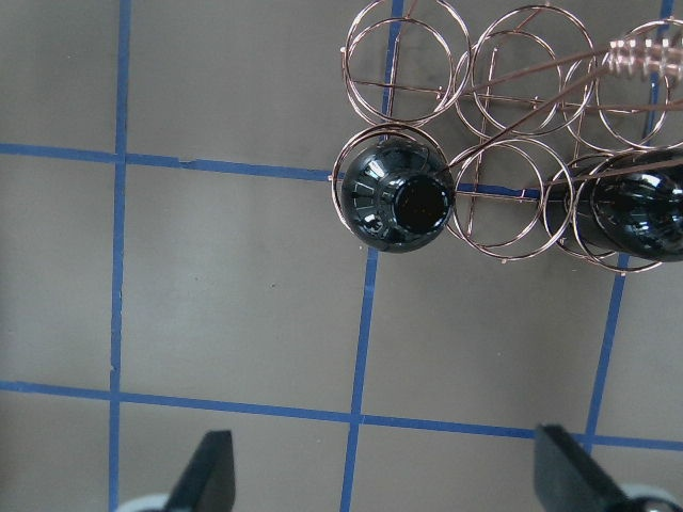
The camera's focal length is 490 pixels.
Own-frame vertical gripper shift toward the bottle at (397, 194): Up
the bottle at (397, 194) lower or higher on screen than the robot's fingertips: Higher
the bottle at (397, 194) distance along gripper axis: 0.059 meters
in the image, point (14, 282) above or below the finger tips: Above
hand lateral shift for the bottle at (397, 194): 0.011 meters to the right
